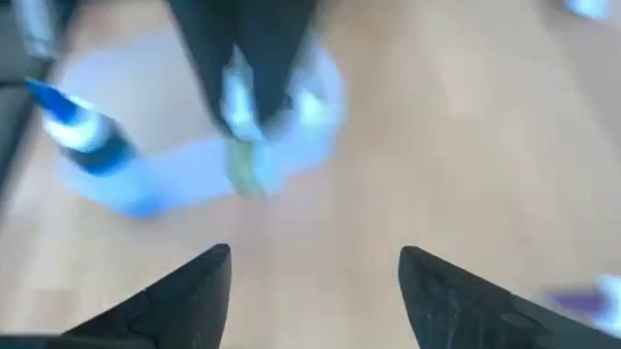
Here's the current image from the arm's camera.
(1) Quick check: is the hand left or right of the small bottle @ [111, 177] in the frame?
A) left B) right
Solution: B) right
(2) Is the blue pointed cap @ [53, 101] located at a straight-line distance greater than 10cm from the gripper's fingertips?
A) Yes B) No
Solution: A) Yes
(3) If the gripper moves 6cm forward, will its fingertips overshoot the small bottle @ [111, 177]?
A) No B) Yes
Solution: A) No
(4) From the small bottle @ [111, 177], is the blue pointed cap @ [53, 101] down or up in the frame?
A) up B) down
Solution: A) up
